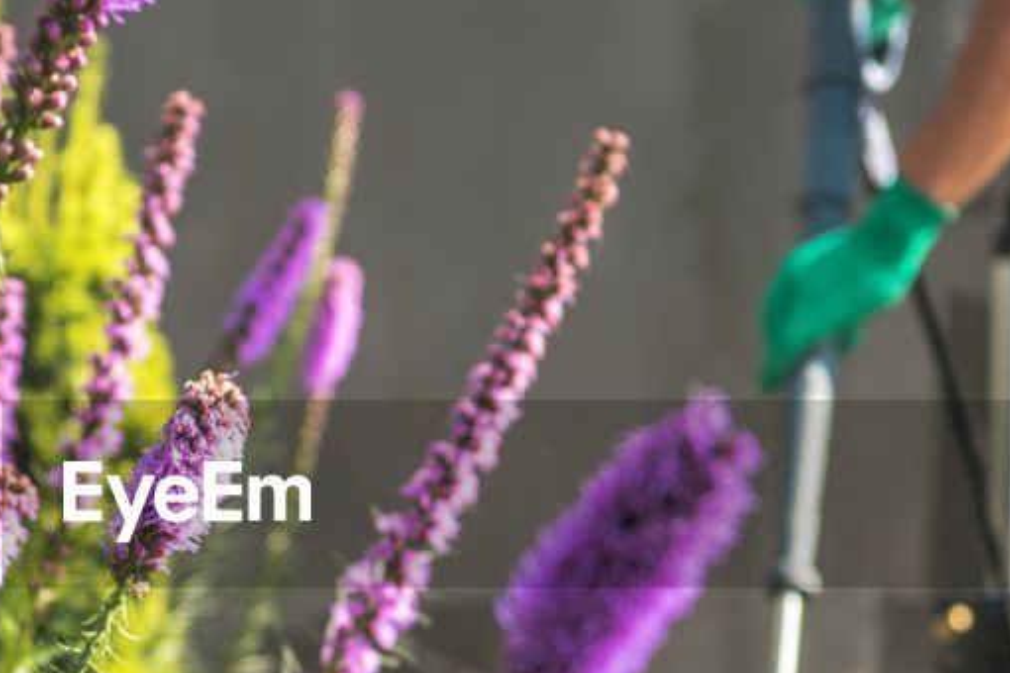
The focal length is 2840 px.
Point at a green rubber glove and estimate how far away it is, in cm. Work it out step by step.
Pixel: (846, 280)
Endpoints: (761, 359), (933, 200)
Size in the image = √((933 − 761)² + (359 − 200)²) = 234 px
True size ≈ 19.3 cm
Distance from the camera = focal length × true size / size in the image = 2840 × 19.3 / 234 = 234.2 cm
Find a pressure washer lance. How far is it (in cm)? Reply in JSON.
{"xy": [814, 379], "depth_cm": 240.5}
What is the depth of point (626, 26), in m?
3.42
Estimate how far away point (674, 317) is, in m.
3.42
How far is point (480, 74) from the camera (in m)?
3.39
